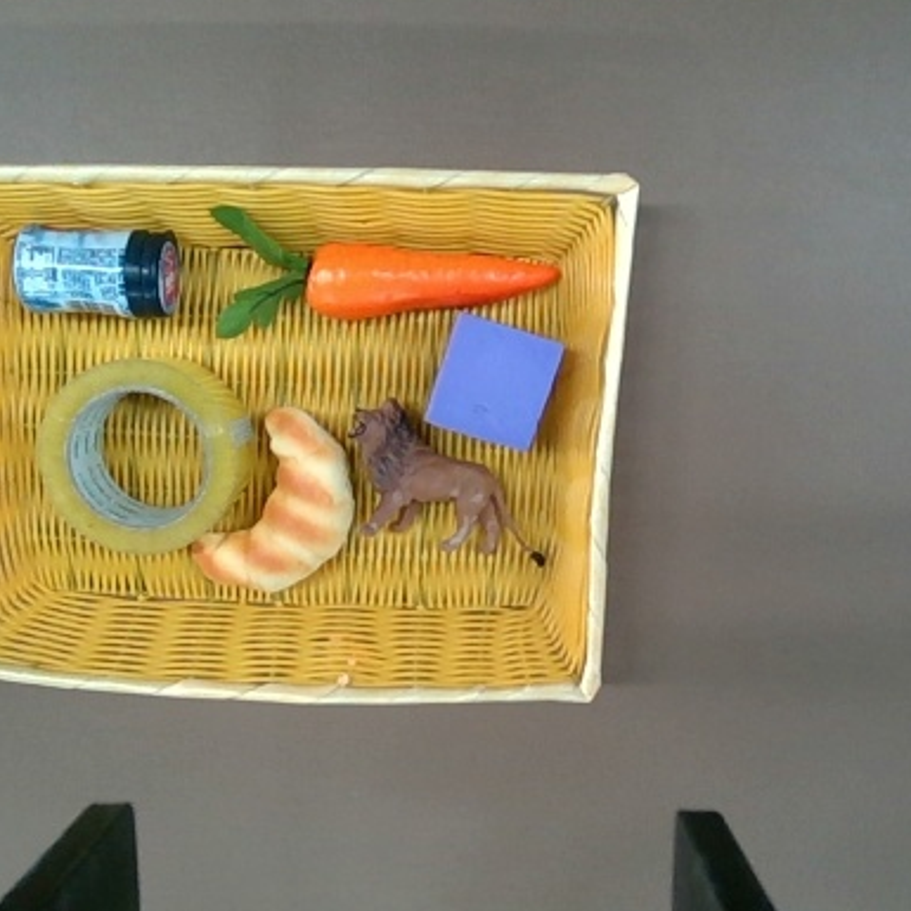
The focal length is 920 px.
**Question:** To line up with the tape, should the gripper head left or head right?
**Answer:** Left.

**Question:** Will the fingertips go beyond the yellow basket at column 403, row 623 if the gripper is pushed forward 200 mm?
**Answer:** No.

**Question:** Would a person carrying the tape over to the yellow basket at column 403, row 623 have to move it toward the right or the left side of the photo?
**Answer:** Right.

